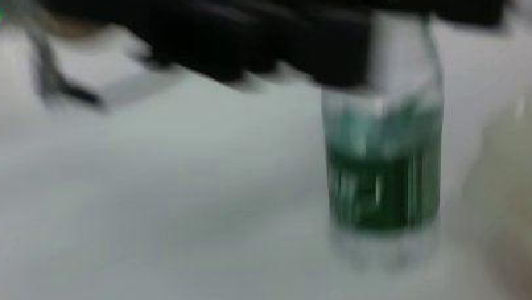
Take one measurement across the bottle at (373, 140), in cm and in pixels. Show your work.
True size ≈ 5.6 cm
Opposite edges: (326, 140), (440, 140)
Size in the image = 440 − 326 = 114 px
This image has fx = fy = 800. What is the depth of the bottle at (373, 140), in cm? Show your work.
Distance from the camera = focal length × true size / size in the image = 800 × 5.6 / 114 = 39.3 cm
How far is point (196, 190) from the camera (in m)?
0.530
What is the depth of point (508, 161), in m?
0.442
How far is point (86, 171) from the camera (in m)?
0.569
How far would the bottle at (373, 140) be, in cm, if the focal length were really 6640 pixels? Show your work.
Distance from the camera = focal length × true size / size in the image = 6640 × 5.6 / 114 = 326.2 cm
